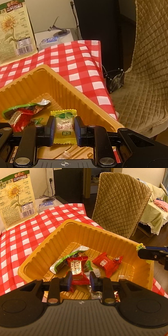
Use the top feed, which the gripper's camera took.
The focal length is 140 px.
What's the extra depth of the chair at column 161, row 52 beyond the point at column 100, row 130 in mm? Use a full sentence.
How much farther the chair at column 161, row 52 is than the point at column 100, row 130 from the camera: 506 mm.
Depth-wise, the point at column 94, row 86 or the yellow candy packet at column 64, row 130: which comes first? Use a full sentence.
In the comparison between the point at column 94, row 86 and the yellow candy packet at column 64, row 130, the closer to the camera is the yellow candy packet at column 64, row 130.
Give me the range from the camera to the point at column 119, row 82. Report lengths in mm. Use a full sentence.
The camera sees the point at column 119, row 82 at a depth of 781 mm.
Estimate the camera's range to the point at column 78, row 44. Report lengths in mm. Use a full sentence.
The point at column 78, row 44 has a depth from the camera of 560 mm.
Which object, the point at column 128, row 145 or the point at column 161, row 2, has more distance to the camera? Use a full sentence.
As for the point at column 128, row 145 and the point at column 161, row 2, the farther away is the point at column 161, row 2.
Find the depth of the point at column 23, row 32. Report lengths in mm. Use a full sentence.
The camera is separated from the point at column 23, row 32 by 528 mm.
